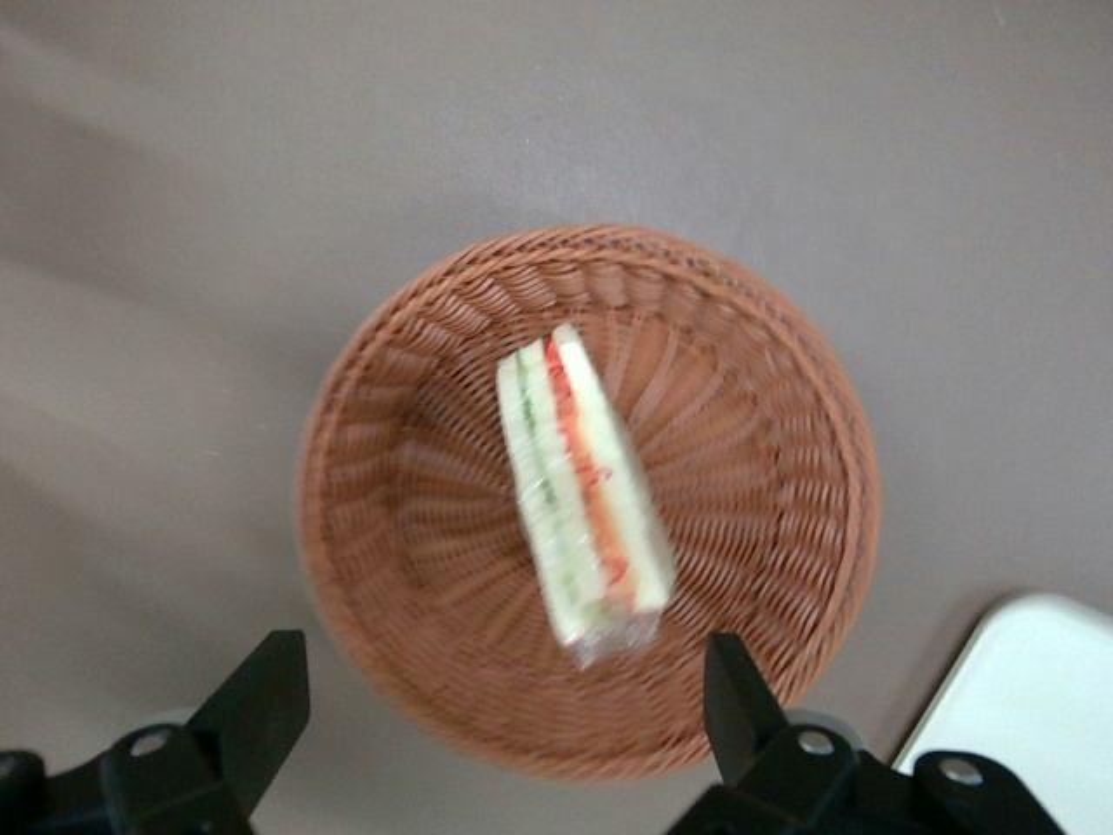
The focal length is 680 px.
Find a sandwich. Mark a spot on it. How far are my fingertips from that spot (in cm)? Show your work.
Where the fingertips would meet: pixel (511, 642), depth: about 16.3 cm
Sandwich: pixel (581, 505), depth: about 28.8 cm
Ahead = object depth - fingertip depth = 28.8 - 16.3 = 12.5 cm
Right of the fingertips: about 2.1 cm
Down from the fingertips: about -1.9 cm
Straight-line distance = sqrt(ahead^2 + right^2 + down^2) = sqrt(12.5^2 + 2.1^2 + (-1.9)^2) = 12.8 cm
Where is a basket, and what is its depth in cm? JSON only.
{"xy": [400, 524], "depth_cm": 38.7}
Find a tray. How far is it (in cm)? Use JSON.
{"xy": [1025, 694], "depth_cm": 40.2}
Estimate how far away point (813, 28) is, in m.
0.342
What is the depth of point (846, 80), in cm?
34.6
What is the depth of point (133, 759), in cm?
9.9
